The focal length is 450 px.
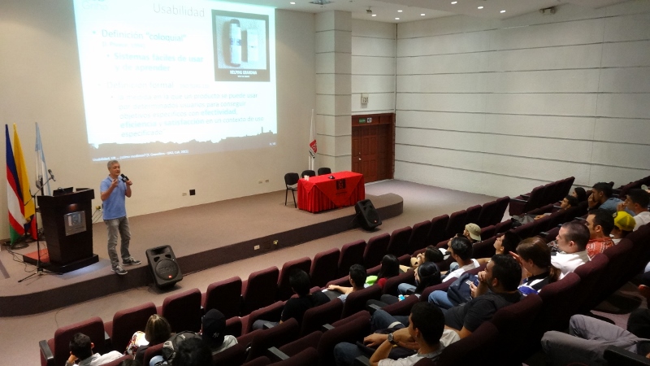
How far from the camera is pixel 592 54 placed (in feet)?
28.1

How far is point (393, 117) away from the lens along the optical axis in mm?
12516

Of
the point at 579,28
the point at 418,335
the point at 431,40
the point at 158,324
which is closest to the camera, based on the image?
the point at 418,335

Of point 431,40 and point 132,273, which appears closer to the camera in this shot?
point 132,273

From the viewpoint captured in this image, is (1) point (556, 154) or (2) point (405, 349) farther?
(1) point (556, 154)

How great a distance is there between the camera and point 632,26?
7.98 meters

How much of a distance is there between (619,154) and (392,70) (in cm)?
583

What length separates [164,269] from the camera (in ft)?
19.0

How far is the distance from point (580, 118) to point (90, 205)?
8832mm

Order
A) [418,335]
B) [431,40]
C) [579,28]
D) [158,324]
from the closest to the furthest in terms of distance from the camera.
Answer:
1. [418,335]
2. [158,324]
3. [579,28]
4. [431,40]

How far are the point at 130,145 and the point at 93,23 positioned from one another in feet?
7.00

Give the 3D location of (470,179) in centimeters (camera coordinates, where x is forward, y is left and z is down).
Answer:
(1108, -357, -9)

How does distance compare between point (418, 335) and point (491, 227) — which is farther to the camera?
point (491, 227)

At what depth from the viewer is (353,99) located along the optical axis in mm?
11539

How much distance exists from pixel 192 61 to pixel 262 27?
5.87 ft

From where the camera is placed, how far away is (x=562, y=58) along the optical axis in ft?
29.6

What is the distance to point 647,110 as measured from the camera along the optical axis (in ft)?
26.3

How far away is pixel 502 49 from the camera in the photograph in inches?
392

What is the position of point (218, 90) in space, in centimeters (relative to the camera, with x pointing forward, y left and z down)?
(917, 218, -188)

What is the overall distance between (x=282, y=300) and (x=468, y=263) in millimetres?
2092

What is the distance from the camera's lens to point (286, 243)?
7.48m

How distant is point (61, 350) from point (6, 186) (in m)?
4.69

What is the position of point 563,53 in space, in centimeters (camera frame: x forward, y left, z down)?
(898, -476, -258)
